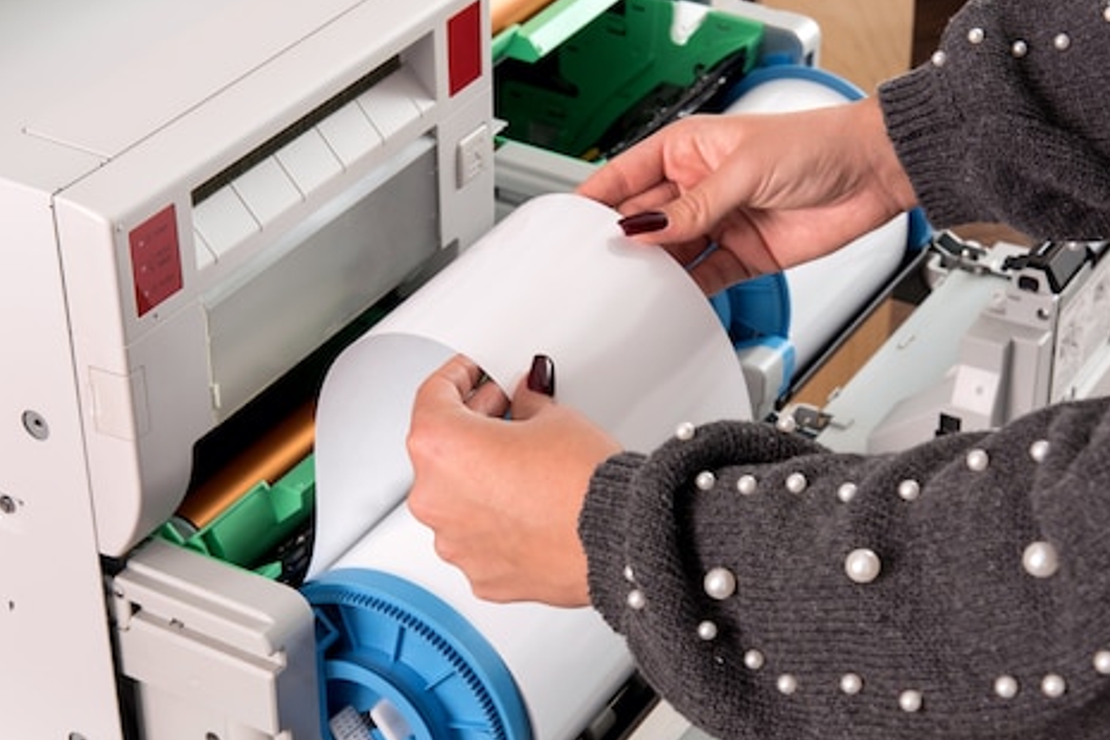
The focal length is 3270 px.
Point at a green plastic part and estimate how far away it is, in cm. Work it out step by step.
Pixel: (621, 75)
Endpoints: (504, 120), (757, 22)
Size in the image = sqrt((757 - 504)^2 + (120 - 22)^2) = 271 px
True size ≈ 14.6 cm
Depth = focal length * true size / size in the image = 3270 * 14.6 / 271 = 176.2 cm
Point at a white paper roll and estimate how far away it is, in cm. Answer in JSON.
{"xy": [602, 371], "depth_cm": 140.6}
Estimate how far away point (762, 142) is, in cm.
145.2
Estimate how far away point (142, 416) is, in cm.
132.7
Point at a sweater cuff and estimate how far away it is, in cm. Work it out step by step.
Pixel: (607, 533)
Endpoints: (605, 619), (617, 454)
Size in the image = sqrt((617 - 605)^2 + (619 - 454)^2) = 165 px
True size ≈ 5.9 cm
Depth = focal length * true size / size in the image = 3270 * 5.9 / 165 = 116.9 cm
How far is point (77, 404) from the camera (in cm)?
133.5
